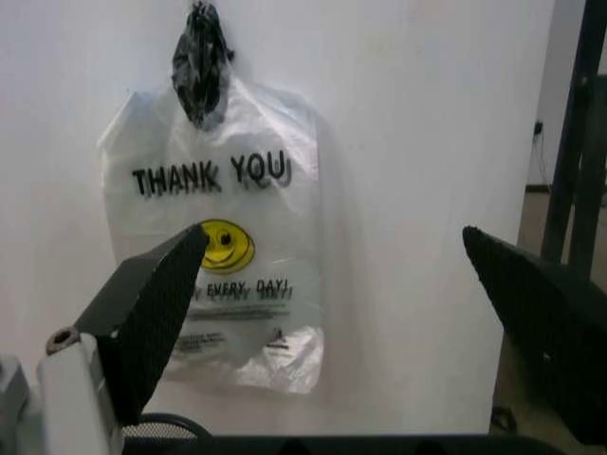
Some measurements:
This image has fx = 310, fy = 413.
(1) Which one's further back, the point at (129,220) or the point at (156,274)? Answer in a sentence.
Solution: When the point at (129,220) and the point at (156,274) are compared by camera distance, the farther is the point at (129,220).
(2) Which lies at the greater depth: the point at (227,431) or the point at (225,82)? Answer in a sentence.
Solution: Of the point at (227,431) and the point at (225,82), the one farther from the camera is the point at (227,431).
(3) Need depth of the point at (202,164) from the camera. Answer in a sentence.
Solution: In camera coordinates, the point at (202,164) has a depth of 465 millimeters.
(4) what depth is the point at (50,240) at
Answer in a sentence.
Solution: In camera coordinates, the point at (50,240) has a depth of 538 millimeters.
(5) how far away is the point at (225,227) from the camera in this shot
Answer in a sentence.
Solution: The point at (225,227) has a depth from the camera of 478 millimeters.
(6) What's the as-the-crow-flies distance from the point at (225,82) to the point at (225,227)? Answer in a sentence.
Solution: The estimated distance from the point at (225,227) to the point at (225,82) is 161 millimeters.
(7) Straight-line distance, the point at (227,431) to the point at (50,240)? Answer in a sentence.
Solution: The direct distance between the point at (227,431) and the point at (50,240) works out to 413 millimeters.
